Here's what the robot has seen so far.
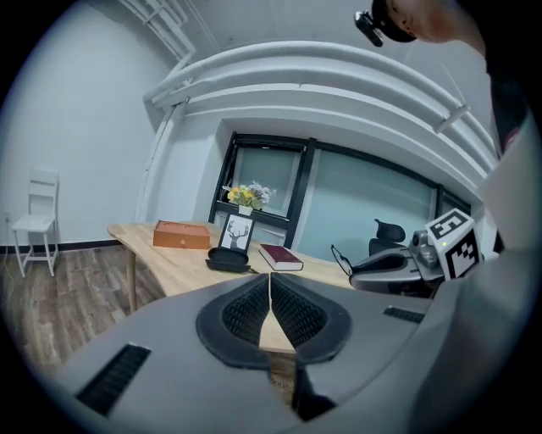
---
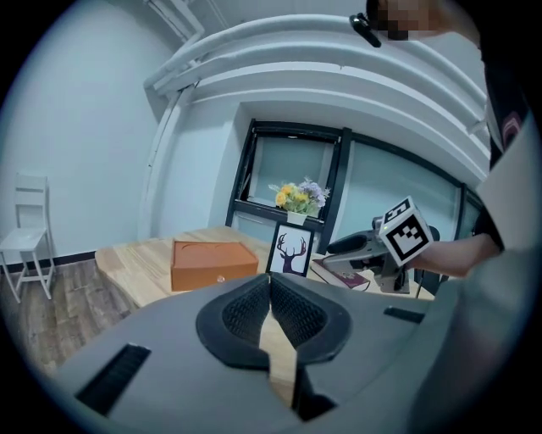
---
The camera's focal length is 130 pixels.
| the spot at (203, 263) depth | 12 inches. |
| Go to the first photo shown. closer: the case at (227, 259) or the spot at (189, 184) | The case at (227, 259). |
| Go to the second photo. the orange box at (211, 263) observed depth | 12 inches. |
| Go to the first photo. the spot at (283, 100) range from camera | 37 inches. |
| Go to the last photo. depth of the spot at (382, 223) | 6 inches. |
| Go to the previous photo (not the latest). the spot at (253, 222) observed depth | 26 inches. |
